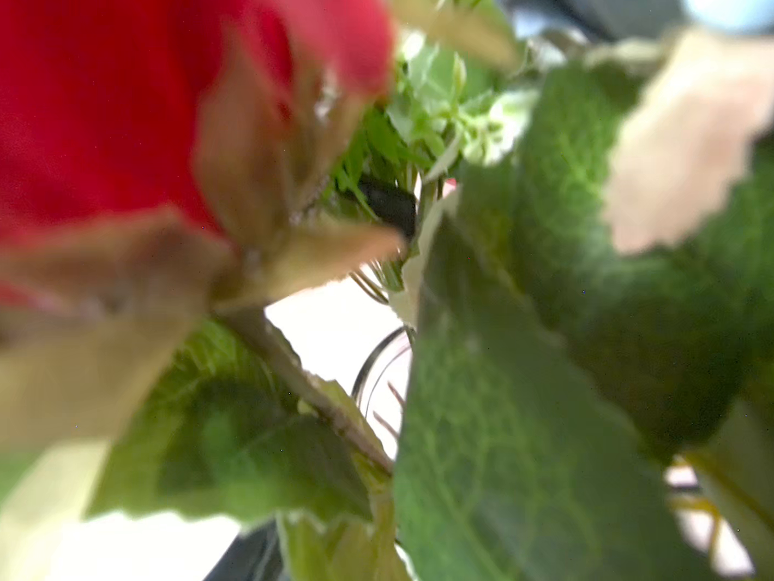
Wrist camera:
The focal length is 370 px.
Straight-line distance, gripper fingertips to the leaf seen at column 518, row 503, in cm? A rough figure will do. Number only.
4
